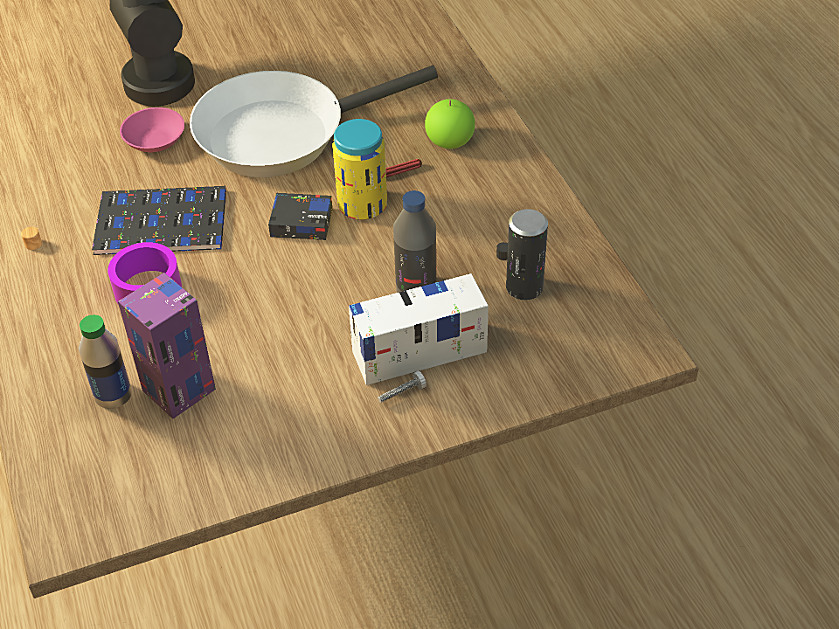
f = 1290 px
Q: Tell me the distance from the viewpoint to the bottle at (414, 245). Use a full sentence.
A: The camera is separated from the bottle at (414, 245) by 1.7 m.
Q: I'm checking: the box at (419, 328) further than 3 m from the camera?
A: no
Q: What's the distance between the spot at (278, 107) and the box at (419, 328)? Use a full sentence.
A: The spot at (278, 107) and the box at (419, 328) are 0.6 m apart.
Q: What's the camera's distance to the can at (526, 254)? Use a full sentence.
A: The photo places the can at (526, 254) at a depth of 1.8 m.
Q: What is the depth value of the bolt at (395, 391)? Use a full sentence.
A: The camera is separated from the bolt at (395, 391) by 1.7 m.
